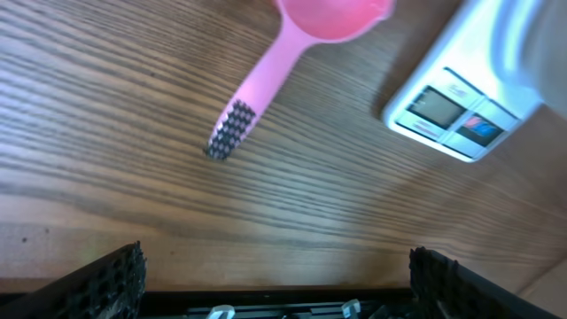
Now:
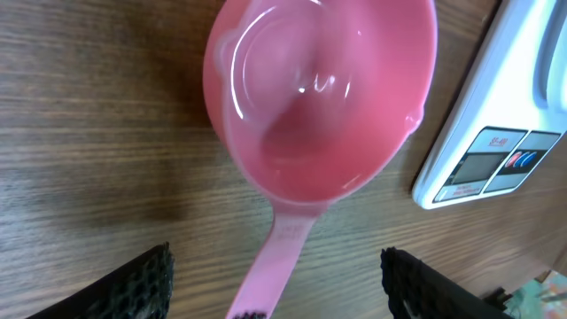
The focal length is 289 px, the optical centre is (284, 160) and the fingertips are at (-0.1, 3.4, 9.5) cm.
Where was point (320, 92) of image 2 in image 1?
out of view
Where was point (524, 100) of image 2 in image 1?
[482, 61]
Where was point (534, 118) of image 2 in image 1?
[492, 86]
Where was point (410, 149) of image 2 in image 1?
[389, 72]
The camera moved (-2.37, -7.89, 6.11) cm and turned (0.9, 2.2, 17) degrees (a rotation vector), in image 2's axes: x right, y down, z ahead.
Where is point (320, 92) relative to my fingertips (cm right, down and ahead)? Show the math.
Same point in image 1: out of view, so can't triangulate
Depth by eye ≈ 10.9 cm
Right of the camera = (x − centre x) × depth / focal length = (320 − 284) × 10.9 / 289 = 1.4 cm
Down from the camera = (y − centre y) × depth / focal length = (92 − 160) × 10.9 / 289 = -2.6 cm
Offset = (right, down, depth) − fingertips = (1.4, -2.6, 10.9) − (-0.1, 3.4, 9.5) = (1.5, -6.0, 1.4) cm
Is that point where the fingertips would close? no
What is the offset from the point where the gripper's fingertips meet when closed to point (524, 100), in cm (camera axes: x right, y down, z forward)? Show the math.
Same point in image 1: (482, 61)
Lens distortion: small
Without the rotation = (482, 61) rotated by (-0.9, -2.2, -17) degrees = (430, 18)
Disparity in x = 430 − 524 = -94 px
Pixels from centre = 430 − 284 = 146 px
Depth = (focal length × move right − pixels from centre × move ahead) / disparity = (289 × (-2.37) − 146 × 6.11) / (-94) = (-684.93 − 892.06) / (-94) = -1576.99 / (-94) = 16.8 cm
Right of the camera ≈ 14.2 cm
Down from the camera ≈ -3.5 cm
Offset = (right, down, depth) − fingertips = (14.2, -3.5, 16.8) − (-0.1, 3.4, 9.5) = (14.3, -6.9, 7.3) cm
Is that point where the fingertips would close? no
